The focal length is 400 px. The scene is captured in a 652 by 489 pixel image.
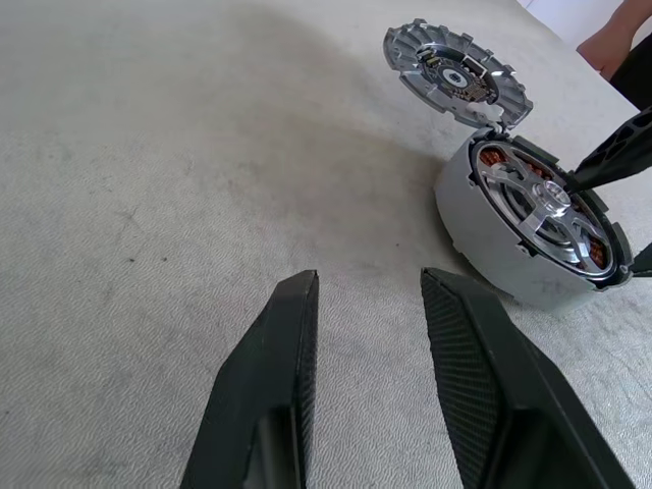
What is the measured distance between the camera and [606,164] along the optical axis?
0.182 metres

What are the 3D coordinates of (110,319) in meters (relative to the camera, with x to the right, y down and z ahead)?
(-0.057, 0.019, 0.107)

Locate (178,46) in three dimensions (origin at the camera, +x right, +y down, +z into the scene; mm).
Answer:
(-67, -93, 184)

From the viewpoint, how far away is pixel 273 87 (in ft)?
0.645

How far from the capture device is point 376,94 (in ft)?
0.770

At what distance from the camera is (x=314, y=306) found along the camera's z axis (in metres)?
0.109

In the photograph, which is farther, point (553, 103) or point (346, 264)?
point (553, 103)

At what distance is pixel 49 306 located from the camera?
10.4 centimetres

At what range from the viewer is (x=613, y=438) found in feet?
0.509

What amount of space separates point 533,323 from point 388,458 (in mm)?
99

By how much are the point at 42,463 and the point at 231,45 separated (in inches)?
7.46

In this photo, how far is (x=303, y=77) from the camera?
21.2 cm

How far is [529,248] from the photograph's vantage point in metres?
0.159

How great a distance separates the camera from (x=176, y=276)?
122 millimetres

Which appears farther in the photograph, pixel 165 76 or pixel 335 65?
pixel 335 65

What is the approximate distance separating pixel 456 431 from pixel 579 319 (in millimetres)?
141

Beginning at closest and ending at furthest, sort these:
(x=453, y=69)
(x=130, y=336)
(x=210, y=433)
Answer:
(x=210, y=433), (x=130, y=336), (x=453, y=69)

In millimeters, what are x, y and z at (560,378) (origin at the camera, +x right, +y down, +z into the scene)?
(38, 21, 64)

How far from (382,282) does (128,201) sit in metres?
0.093

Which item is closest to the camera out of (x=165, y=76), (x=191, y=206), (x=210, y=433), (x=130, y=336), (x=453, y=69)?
(x=210, y=433)

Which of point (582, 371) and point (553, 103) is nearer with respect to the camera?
point (582, 371)

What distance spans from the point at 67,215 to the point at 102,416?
0.061 metres

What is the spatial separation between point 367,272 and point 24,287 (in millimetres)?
107
